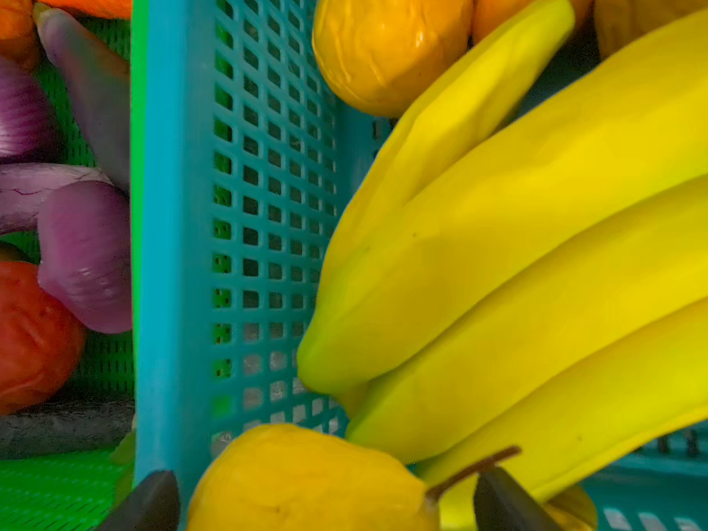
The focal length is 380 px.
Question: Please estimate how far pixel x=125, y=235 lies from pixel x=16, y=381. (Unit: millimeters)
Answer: 89

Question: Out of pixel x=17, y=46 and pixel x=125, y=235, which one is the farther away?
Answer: pixel x=17, y=46

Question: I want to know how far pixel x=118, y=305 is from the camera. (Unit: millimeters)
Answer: 175

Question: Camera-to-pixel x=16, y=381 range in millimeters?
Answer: 173

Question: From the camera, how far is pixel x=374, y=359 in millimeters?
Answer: 113

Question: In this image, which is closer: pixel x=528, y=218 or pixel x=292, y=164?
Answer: pixel x=528, y=218

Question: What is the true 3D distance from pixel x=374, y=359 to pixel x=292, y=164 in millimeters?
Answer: 90

